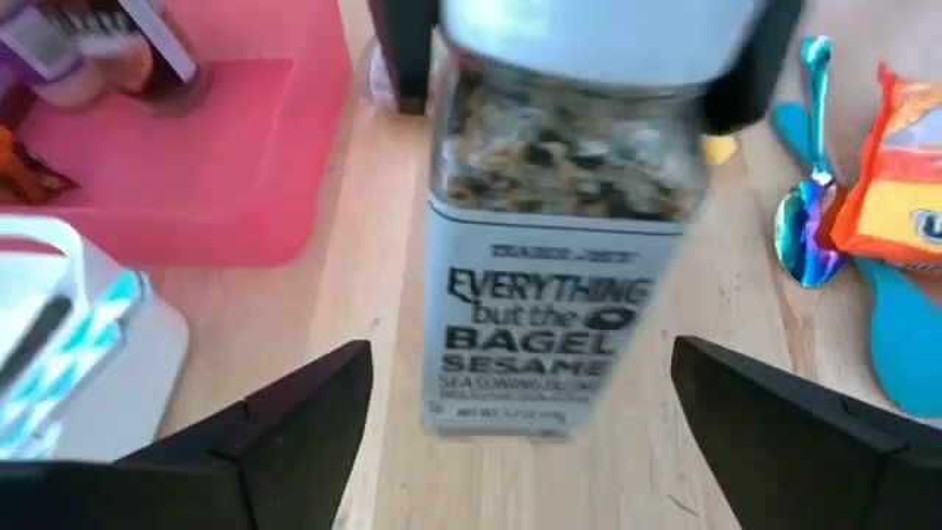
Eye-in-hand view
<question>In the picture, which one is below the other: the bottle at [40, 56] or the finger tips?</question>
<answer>the finger tips</answer>
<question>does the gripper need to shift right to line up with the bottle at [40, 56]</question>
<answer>no</answer>
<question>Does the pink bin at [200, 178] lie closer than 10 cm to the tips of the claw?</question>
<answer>no</answer>
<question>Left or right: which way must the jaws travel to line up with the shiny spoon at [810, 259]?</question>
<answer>right</answer>
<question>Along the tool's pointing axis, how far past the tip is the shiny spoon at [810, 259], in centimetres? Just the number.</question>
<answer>12.1</answer>
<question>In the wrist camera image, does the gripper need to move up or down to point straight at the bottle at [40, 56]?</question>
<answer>up</answer>
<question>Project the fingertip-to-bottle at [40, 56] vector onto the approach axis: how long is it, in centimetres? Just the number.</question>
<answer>23.7</answer>
